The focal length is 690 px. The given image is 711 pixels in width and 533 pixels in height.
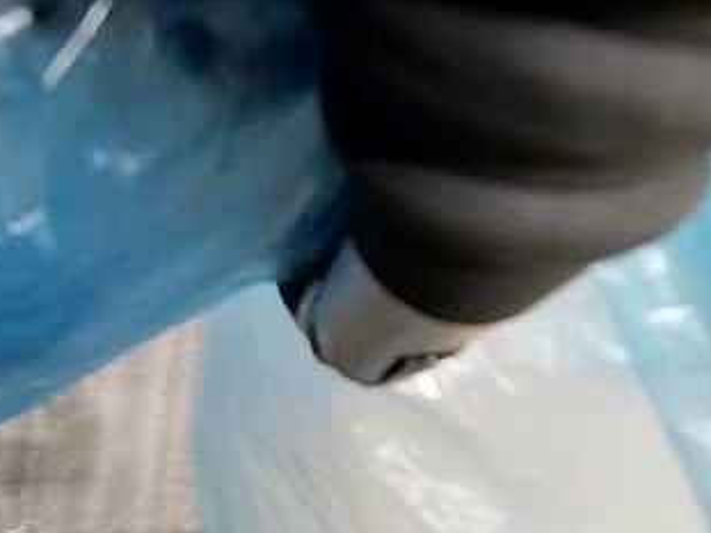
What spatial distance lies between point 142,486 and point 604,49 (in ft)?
2.039

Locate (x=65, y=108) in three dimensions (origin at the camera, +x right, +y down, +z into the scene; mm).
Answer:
(-33, -18, 76)

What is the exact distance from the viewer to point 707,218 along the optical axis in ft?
0.505

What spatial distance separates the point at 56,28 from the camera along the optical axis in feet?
0.241

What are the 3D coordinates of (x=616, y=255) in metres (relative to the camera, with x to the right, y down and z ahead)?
(0.026, -0.001, 0.074)

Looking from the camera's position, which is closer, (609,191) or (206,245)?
(609,191)

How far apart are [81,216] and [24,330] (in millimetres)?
20

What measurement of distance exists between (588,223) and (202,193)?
0.043 m

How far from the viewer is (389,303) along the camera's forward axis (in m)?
0.087

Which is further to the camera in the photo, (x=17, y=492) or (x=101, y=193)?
(x=17, y=492)

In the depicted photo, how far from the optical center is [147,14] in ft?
0.241

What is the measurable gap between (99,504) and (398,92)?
0.598 meters

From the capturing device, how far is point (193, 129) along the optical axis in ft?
0.258

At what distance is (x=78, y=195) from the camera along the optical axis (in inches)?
3.12

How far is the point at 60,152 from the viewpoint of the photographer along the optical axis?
77 mm

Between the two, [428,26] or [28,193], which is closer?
[428,26]

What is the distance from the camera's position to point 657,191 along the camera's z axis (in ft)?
0.221

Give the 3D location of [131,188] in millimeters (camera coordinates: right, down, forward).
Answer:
(-27, -9, 80)

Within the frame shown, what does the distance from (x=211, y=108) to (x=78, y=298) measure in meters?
0.031

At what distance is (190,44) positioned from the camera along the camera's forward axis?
0.075 metres

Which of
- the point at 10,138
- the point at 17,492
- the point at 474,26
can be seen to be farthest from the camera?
the point at 17,492

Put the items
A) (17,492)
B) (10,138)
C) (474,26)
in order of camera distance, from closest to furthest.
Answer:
(474,26), (10,138), (17,492)

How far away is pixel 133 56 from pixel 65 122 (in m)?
0.011
